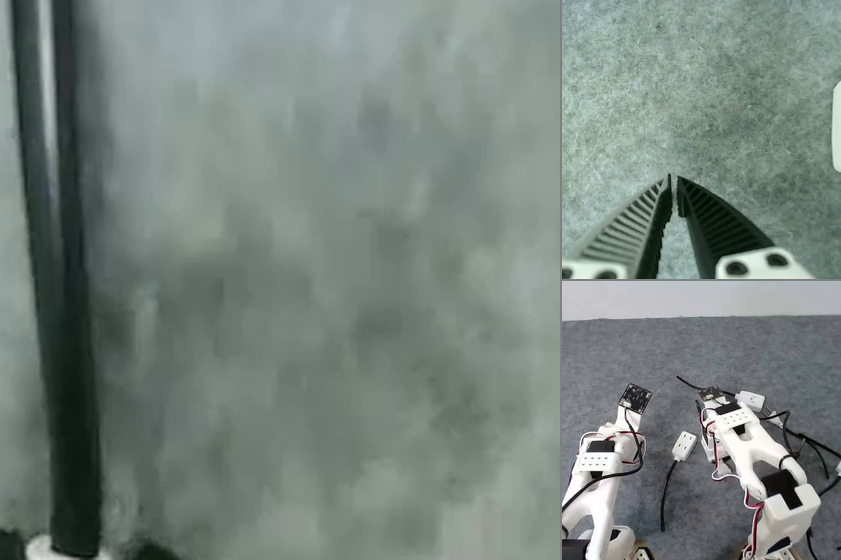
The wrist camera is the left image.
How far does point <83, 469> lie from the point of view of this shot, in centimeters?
about 10.5 cm
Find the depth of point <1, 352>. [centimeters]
about 10.5 cm
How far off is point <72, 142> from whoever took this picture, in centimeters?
about 9.2 cm
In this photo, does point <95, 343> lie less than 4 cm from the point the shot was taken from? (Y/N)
N
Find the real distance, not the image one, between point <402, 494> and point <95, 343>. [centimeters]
about 3.5 cm
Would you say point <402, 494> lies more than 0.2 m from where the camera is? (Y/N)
N
